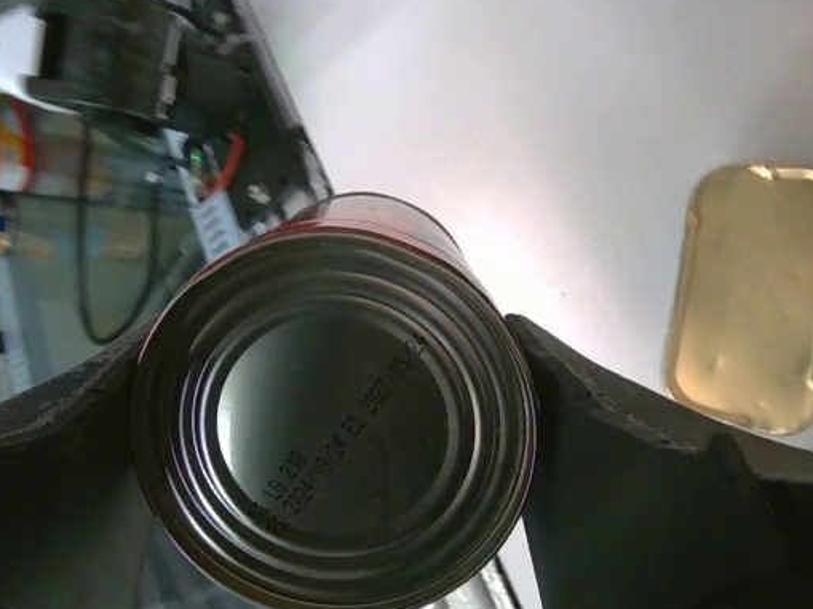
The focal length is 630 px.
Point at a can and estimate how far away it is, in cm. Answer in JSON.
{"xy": [336, 425], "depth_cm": 11.1}
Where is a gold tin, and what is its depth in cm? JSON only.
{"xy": [765, 251], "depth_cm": 22.0}
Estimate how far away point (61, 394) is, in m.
0.094
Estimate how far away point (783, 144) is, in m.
0.259
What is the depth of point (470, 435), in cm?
10.8
